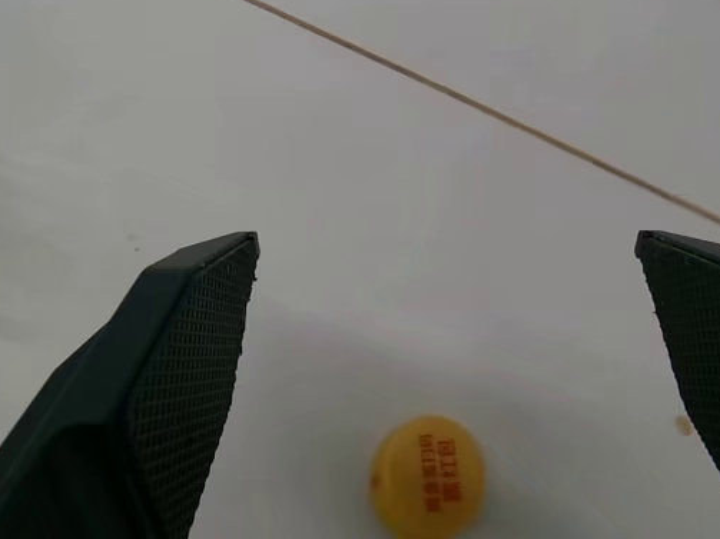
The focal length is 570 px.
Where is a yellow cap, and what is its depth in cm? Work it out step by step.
Position in the image: (428, 466)
Edge pixels: (371, 477), (483, 477)
Apparent span = 483 - 371 = 112 px
Real span ~ 2.7 cm
Depth = focal length * real span / apparent span = 570 * 2.7 / 112 = 13.7 cm
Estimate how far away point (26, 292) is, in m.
0.148
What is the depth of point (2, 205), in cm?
15.9
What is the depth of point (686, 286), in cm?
8.6
